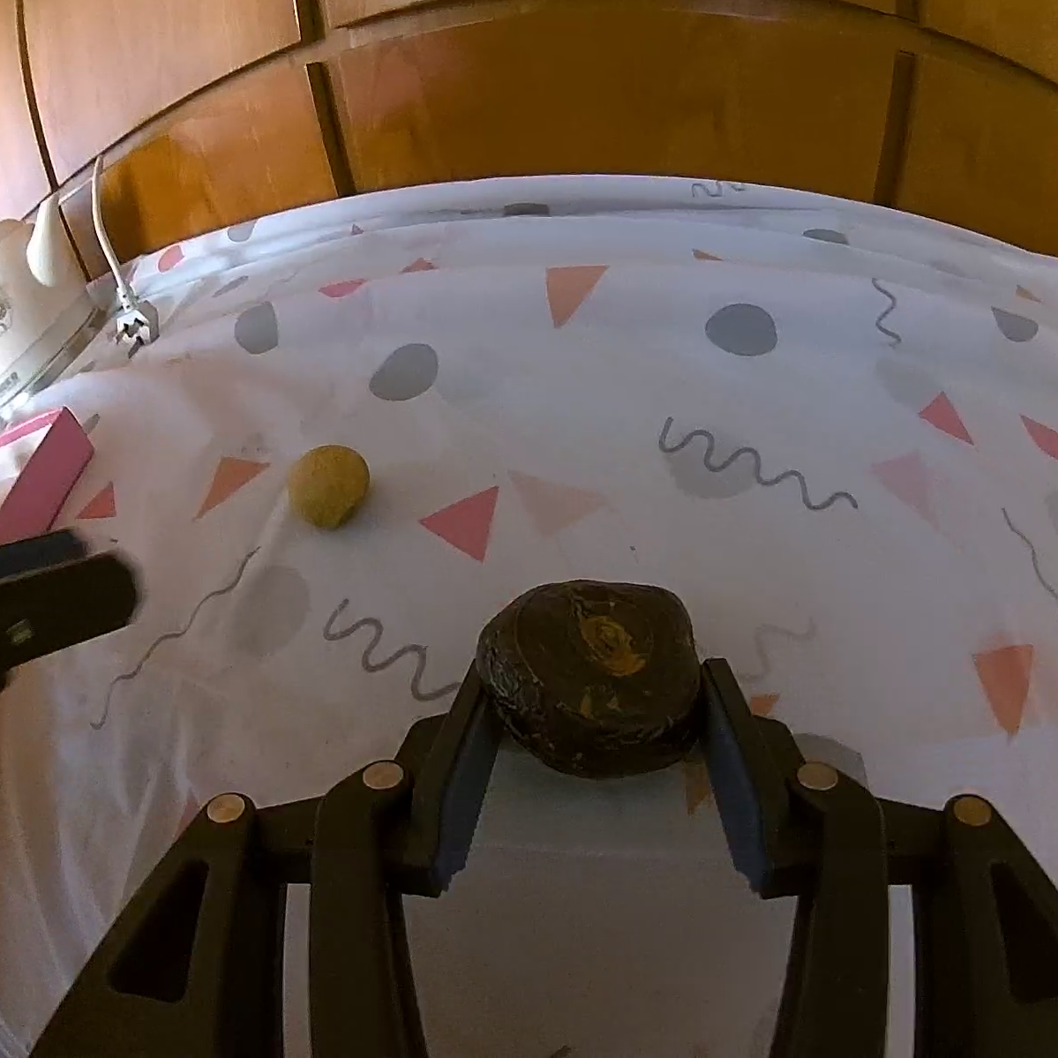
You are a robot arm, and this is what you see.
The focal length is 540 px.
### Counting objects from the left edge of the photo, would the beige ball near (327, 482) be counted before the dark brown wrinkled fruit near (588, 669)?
yes

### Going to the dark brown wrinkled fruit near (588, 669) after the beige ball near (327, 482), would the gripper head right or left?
right

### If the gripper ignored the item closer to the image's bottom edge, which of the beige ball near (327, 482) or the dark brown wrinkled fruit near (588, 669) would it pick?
the beige ball

